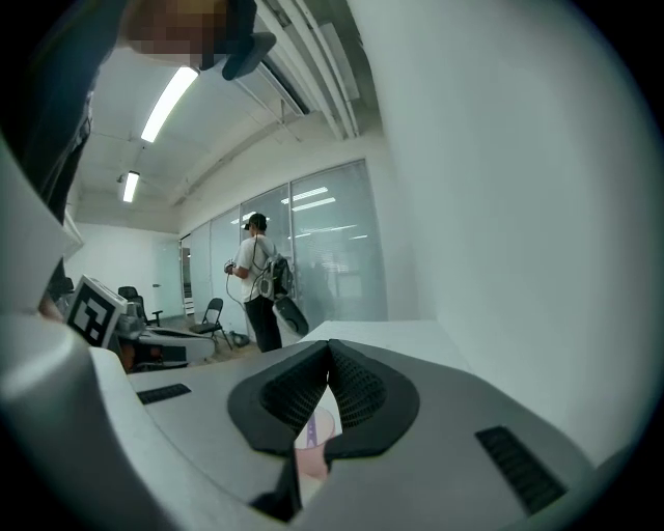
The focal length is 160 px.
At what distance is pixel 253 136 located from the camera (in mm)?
2186

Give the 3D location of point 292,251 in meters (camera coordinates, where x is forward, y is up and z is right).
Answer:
(2.030, 0.151, -0.476)

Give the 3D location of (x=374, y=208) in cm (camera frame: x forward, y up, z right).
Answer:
(162.5, 59.2, 50.2)

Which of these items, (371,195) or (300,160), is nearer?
(371,195)

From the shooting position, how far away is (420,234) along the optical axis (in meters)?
0.910

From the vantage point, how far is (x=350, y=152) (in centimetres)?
170.4

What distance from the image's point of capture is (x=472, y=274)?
0.337 m

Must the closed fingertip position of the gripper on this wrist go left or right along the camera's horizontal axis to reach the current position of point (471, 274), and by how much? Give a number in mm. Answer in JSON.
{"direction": "right", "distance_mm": 403}

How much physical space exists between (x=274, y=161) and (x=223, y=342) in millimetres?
3133

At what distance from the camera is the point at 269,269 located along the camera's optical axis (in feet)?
4.446

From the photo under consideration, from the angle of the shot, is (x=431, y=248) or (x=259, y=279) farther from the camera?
(x=259, y=279)

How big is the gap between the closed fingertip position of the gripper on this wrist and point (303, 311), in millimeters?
1982

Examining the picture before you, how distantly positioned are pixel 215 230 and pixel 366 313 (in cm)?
320.2

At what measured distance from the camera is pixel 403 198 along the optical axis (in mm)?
1343

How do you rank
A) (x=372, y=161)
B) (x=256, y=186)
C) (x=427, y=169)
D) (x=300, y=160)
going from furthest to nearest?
(x=256, y=186)
(x=300, y=160)
(x=372, y=161)
(x=427, y=169)

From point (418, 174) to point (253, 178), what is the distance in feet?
8.468

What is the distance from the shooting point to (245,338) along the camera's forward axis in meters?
2.236

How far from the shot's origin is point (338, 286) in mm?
1786

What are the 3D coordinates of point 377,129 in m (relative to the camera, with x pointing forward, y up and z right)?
(1.557, 1.675, 0.612)

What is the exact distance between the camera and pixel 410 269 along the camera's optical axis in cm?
143.4

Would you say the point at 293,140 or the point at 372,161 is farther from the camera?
the point at 293,140

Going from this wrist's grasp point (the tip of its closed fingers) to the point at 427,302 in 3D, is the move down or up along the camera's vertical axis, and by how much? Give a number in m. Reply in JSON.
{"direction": "down", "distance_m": 0.198}

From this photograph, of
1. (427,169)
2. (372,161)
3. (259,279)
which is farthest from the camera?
(372,161)

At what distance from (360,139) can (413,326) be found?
6.883 ft

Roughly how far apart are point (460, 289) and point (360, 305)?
1325 millimetres

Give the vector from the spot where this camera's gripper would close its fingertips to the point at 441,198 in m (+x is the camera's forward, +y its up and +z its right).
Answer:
(0.377, 0.292, 0.428)

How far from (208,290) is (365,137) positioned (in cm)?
398.8
